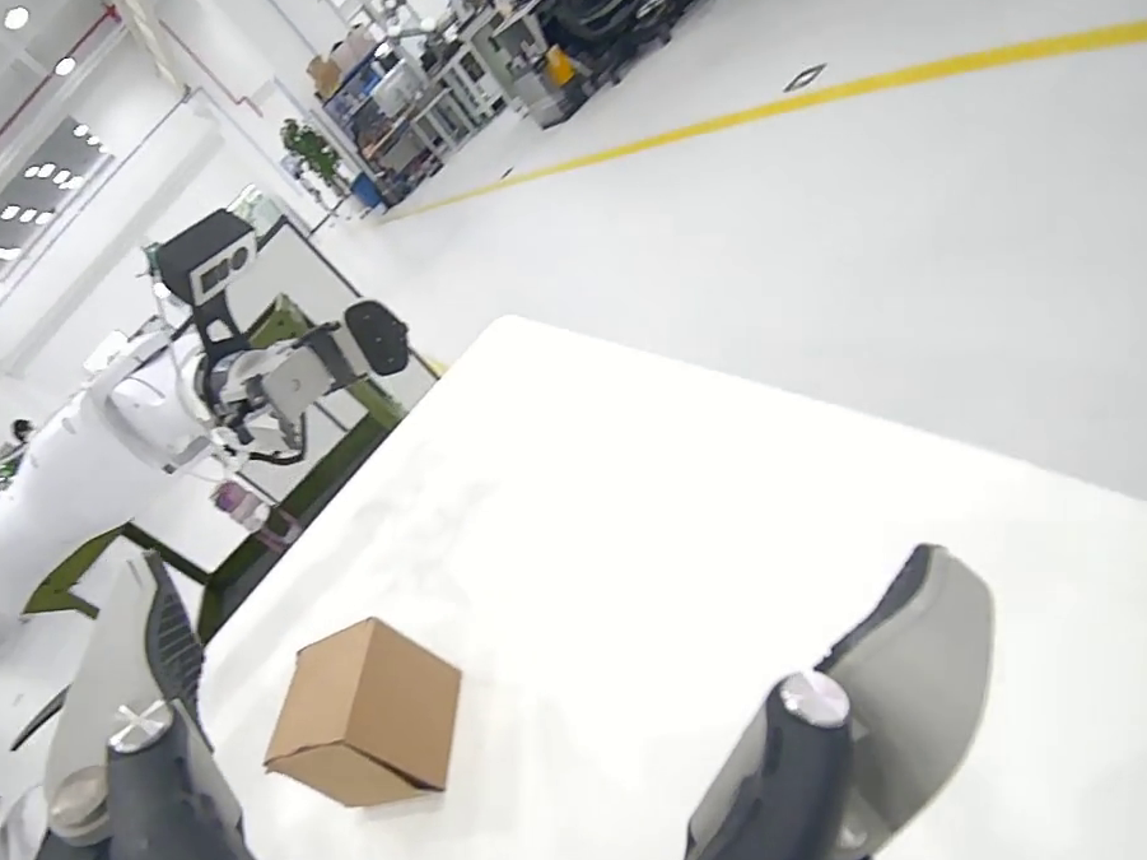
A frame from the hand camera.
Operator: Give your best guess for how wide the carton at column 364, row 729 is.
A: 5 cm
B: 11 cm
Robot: B: 11 cm
